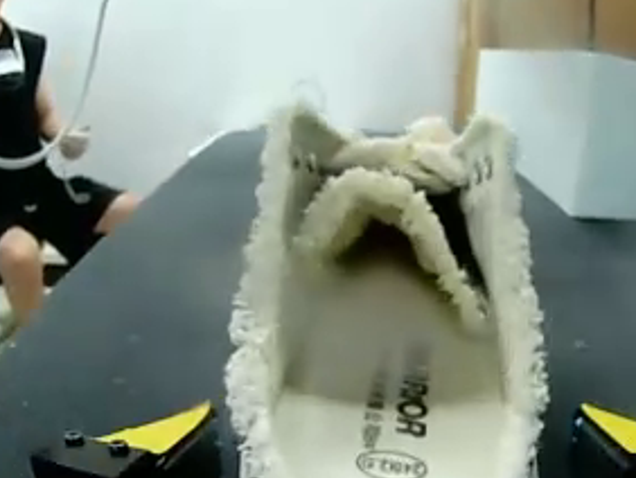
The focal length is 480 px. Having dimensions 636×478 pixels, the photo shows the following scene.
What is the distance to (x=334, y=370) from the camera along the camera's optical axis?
139 millimetres

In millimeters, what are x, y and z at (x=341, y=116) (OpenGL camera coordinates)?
(70, 400, -1526)

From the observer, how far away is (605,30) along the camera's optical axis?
1246mm

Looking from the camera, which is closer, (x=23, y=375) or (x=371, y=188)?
(x=371, y=188)

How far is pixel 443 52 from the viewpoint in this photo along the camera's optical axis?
1434mm

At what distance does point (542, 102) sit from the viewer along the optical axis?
423 millimetres

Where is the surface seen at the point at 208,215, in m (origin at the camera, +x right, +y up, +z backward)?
(-0.086, 0.019, -0.370)

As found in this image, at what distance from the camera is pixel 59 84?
1515mm

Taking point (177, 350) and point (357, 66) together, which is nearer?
point (177, 350)

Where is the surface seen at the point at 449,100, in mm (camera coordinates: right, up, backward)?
(421, 459, -1482)

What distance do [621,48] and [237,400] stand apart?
1.671 meters

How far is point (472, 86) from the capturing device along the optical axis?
134.7 cm

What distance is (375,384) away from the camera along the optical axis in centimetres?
13.5

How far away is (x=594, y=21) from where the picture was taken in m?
1.240

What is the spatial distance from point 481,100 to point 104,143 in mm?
1406

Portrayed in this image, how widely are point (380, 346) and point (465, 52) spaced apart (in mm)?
1416

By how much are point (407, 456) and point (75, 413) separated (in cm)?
12.8

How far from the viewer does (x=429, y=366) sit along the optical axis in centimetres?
13.9

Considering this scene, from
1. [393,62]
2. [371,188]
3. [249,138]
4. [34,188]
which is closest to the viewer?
[371,188]

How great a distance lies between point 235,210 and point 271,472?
30.6 cm

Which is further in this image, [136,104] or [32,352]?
[136,104]

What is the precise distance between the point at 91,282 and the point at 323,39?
1364 mm

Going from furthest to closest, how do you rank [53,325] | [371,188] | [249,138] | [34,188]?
[34,188] → [249,138] → [53,325] → [371,188]
